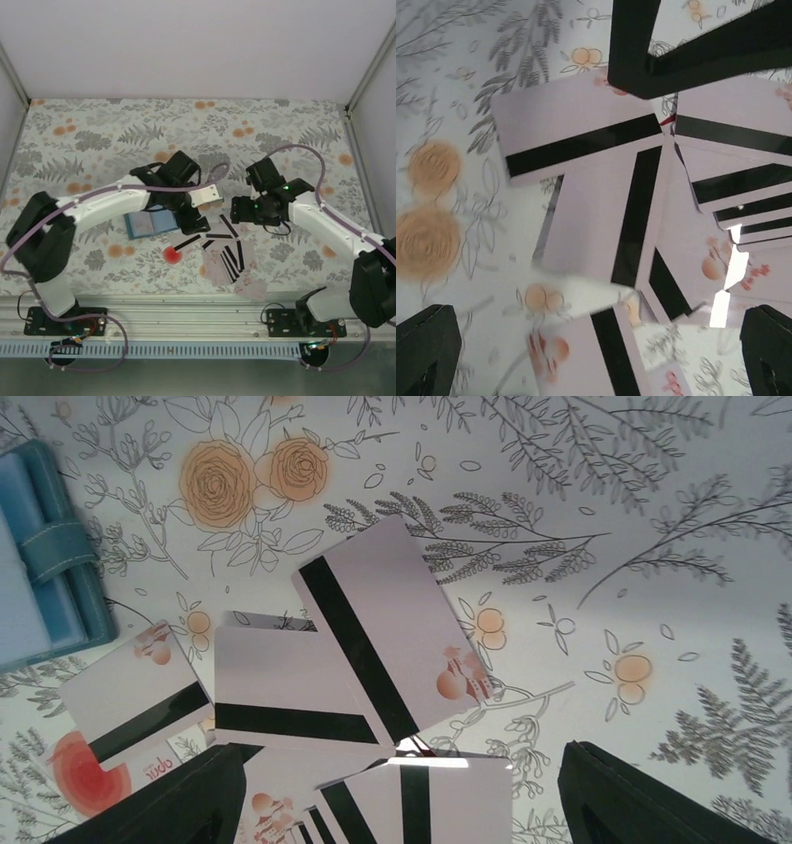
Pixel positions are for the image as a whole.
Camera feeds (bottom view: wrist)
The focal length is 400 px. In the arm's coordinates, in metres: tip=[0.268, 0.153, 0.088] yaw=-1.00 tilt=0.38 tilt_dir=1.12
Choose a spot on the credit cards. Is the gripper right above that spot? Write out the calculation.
Credit cards: pixel (373, 648)
Going straight down, the gripper lands at: (445, 682)
Gap right in the image ≈ -0.030 m
Gap up in the image ≈ 0.013 m
Image right, in the arm's axes = (cos(yaw), sin(yaw)) = (cos(-1.00), sin(-1.00)) = (0.540, -0.841)
Image up, in the arm's axes = (-sin(yaw), cos(yaw)) = (0.841, 0.540)
Move = gap right × image right + gap up × image up = -0.030 × (0.540, -0.841) + 0.013 × (0.841, 0.540) = (-0.005, 0.032) m
Goal = tip + move = (0.268, 0.153) + (-0.005, 0.032) = (0.263, 0.185) m
Length of the move = √((-0.005)² + 0.032²) = 0.032 m
Lined up (within 0.02 m)? 0.032 ≥ 0.02, so no
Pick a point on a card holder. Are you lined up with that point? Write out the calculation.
Card holder: pixel (84, 610)
Going straight down, the gripper lands at: (445, 682)
Gap right in the image ≈ -0.182 m
Gap up in the image ≈ 0.029 m
Image right, in the arm's axes = (cos(yaw), sin(yaw)) = (cos(-1.00), sin(-1.00)) = (0.540, -0.841)
Image up, in the arm's axes = (-sin(yaw), cos(yaw)) = (0.841, 0.540)
Move = gap right × image right + gap up × image up = -0.182 × (0.540, -0.841) + 0.029 × (0.841, 0.540) = (-0.074, 0.169) m
Goal = tip + move = (0.268, 0.153) + (-0.074, 0.169) = (0.194, 0.322) m
Length of the move = √((-0.074)² + 0.169²) = 0.184 m
Lined up (within 0.02 m)? 0.184 ≥ 0.02, so no
